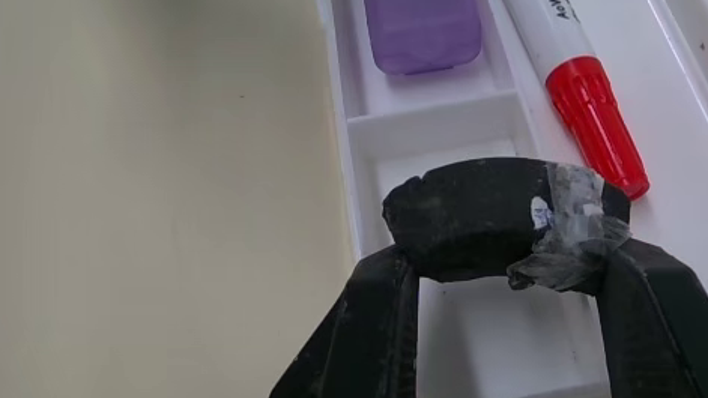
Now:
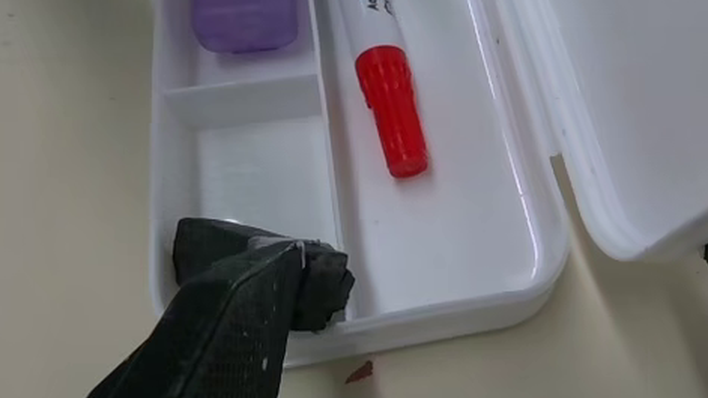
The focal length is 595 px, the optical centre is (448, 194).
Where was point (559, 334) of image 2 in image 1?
out of view
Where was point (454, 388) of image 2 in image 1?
out of view
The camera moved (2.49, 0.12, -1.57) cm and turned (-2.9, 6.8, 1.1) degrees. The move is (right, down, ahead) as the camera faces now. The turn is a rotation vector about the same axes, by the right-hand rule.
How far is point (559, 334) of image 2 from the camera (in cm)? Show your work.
Match in image 1: out of view, so can't triangulate
Depth ~ 13.4 cm
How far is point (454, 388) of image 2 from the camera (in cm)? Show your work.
Match in image 1: out of view, so can't triangulate
Depth ~ 12.8 cm
